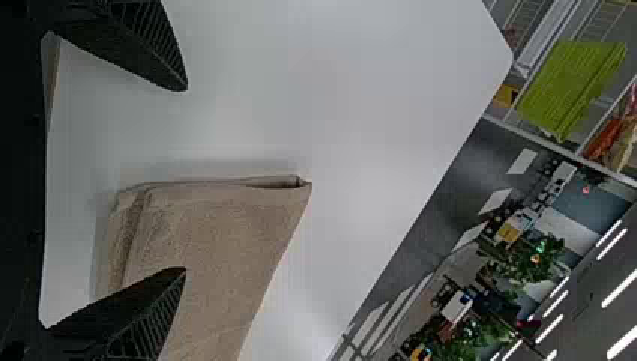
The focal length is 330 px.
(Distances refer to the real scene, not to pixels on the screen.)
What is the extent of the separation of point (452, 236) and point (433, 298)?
305.6 cm

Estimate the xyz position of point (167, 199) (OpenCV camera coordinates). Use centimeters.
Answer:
(-10.9, 1.5, 23.5)

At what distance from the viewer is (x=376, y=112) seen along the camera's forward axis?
1.212ft

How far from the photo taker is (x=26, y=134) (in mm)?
97

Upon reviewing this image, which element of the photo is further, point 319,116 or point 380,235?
point 380,235

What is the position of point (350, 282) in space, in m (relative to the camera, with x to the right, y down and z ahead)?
(0.062, 0.197, 0.624)

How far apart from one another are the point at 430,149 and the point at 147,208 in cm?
42.7

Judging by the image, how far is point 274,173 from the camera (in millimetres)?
318

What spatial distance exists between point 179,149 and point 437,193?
3770 millimetres

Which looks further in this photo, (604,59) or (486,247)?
(486,247)

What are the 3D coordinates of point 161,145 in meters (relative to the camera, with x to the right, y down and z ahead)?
(-0.110, -0.024, 0.226)

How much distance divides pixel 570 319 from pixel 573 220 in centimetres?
534.9

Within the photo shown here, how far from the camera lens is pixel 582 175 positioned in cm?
1141.8

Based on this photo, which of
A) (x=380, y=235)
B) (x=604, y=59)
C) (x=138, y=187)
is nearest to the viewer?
(x=138, y=187)

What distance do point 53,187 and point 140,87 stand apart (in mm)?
80

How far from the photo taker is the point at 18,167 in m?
0.096

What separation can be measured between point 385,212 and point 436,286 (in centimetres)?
772.1

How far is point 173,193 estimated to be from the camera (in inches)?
9.30

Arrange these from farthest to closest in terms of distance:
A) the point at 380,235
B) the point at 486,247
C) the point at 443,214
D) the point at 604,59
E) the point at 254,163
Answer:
the point at 486,247
the point at 443,214
the point at 604,59
the point at 380,235
the point at 254,163

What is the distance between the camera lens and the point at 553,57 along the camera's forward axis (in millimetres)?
1213

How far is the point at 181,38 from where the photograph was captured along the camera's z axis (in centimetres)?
19.6

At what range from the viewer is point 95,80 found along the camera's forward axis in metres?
0.180

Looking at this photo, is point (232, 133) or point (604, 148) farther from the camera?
point (604, 148)
